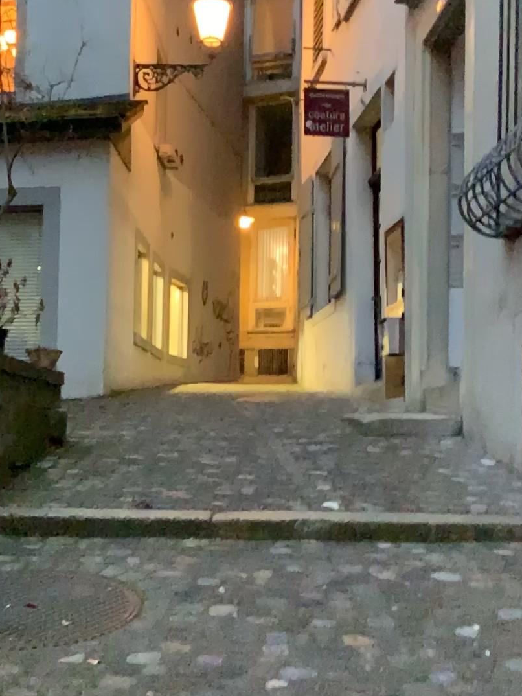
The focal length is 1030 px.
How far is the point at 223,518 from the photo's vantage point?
4475 mm

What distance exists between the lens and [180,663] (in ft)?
9.90

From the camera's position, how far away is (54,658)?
302 centimetres

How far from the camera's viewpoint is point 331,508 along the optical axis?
15.3 feet

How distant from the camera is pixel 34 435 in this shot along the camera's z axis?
197 inches

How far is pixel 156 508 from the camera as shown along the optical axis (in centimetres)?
454

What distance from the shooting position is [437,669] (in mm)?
3045
